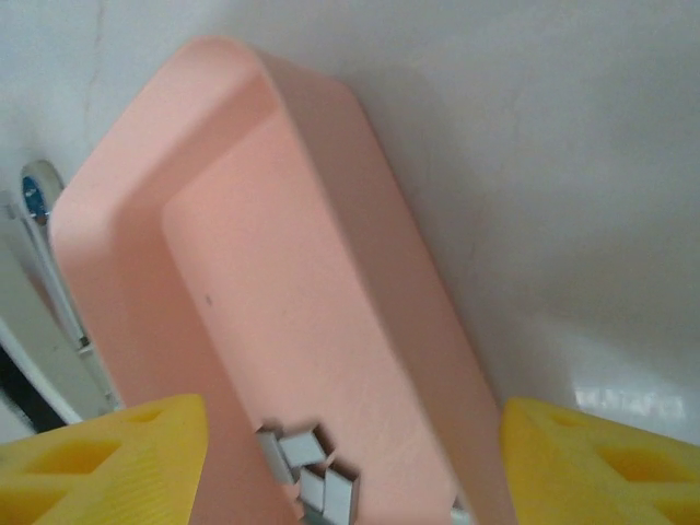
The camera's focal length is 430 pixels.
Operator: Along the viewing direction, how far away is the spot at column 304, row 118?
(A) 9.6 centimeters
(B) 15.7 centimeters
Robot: (A) 9.6 centimeters
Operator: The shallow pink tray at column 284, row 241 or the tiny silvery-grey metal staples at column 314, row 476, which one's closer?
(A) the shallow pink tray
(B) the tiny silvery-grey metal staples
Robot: (A) the shallow pink tray
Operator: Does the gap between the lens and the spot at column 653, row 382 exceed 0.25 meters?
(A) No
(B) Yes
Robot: (A) No
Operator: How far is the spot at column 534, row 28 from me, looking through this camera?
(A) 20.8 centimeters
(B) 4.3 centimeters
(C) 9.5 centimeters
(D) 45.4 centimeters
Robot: (C) 9.5 centimeters
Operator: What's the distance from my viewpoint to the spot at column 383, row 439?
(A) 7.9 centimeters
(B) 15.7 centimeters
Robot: (B) 15.7 centimeters
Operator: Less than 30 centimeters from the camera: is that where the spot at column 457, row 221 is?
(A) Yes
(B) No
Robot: (A) Yes
